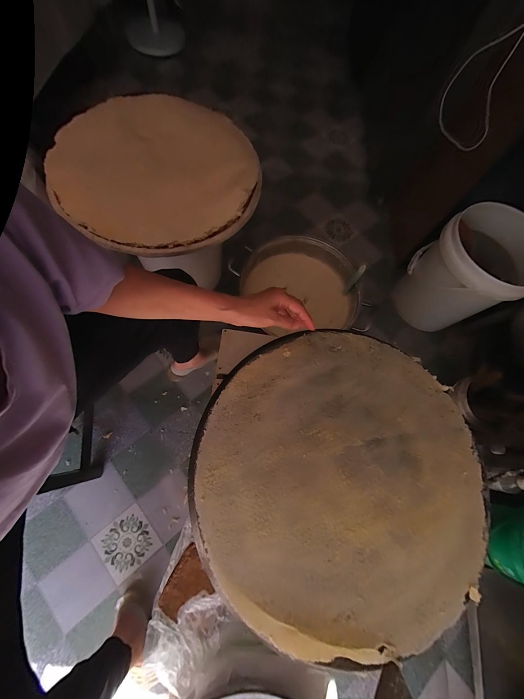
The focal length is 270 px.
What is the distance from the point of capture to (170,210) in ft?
2.11

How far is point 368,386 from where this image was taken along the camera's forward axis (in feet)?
1.58

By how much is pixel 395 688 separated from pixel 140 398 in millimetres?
813

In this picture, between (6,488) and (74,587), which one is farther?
(74,587)

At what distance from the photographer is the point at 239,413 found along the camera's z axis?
1.472ft

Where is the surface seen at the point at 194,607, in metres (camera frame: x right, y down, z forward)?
(-0.113, 0.433, 0.447)

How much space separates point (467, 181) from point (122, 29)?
1659 millimetres

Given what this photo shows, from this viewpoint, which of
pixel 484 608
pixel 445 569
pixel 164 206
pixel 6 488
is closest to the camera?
pixel 6 488

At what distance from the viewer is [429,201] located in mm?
1197

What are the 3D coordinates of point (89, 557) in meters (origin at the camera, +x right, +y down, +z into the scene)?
(-0.463, 0.560, 0.717)

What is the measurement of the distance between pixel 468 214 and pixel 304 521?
3.294 ft

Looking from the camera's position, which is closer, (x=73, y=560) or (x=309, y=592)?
(x=309, y=592)

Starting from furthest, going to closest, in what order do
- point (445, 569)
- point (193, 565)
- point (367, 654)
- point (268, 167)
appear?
point (268, 167) → point (193, 565) → point (445, 569) → point (367, 654)

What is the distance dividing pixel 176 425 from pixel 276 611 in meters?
0.57

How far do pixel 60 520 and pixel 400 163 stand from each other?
5.965ft

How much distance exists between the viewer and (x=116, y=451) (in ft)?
2.62

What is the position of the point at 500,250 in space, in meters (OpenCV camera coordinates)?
(0.786, -0.327, 0.878)

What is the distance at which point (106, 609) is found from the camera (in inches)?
27.08

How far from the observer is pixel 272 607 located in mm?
370

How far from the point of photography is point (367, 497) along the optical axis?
0.42m

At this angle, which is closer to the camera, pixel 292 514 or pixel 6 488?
pixel 6 488

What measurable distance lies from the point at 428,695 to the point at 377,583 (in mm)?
680

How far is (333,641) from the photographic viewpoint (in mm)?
366
